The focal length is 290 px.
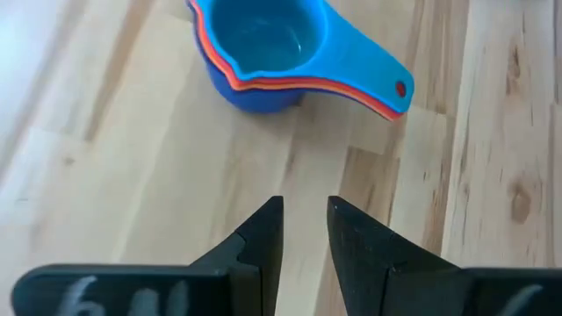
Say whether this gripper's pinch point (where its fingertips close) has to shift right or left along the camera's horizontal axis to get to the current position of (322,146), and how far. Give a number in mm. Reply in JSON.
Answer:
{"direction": "right", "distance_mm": 21}

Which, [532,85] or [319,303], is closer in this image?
[319,303]

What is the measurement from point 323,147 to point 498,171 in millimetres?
153

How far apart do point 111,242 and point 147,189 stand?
0.041m

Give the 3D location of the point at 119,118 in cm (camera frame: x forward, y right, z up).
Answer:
(20.4, -11.8, 3.1)

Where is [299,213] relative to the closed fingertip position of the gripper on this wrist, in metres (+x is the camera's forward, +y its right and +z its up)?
(0.099, 0.002, -0.020)

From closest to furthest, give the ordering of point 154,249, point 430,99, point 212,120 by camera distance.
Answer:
point 154,249, point 212,120, point 430,99

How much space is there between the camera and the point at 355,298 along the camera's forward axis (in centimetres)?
7.8

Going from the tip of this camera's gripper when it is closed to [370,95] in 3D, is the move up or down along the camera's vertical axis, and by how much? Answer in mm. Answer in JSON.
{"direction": "up", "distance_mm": 58}

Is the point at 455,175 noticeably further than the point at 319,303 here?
Yes

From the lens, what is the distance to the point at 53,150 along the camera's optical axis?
19.3 centimetres

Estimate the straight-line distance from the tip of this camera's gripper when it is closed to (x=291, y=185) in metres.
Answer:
0.102

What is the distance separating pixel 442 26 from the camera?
0.849 feet

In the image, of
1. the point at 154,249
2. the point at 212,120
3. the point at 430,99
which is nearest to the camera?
the point at 154,249

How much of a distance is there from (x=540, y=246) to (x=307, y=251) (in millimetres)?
194

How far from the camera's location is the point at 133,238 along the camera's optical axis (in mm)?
190

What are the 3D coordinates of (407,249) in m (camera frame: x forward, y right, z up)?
(0.066, 0.029, -0.021)

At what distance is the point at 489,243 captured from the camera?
224 millimetres

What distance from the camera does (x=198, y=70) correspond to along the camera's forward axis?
0.717ft

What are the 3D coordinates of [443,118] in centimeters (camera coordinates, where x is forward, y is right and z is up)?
(24.0, 13.7, 3.6)

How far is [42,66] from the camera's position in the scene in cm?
20.2

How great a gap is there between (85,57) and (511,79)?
14.14 inches

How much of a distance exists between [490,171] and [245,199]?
205 millimetres

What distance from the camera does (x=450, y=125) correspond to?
0.240 metres

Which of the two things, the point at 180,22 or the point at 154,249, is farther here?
the point at 180,22

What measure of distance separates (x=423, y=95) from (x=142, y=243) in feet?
0.812

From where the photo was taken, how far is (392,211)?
0.218 m
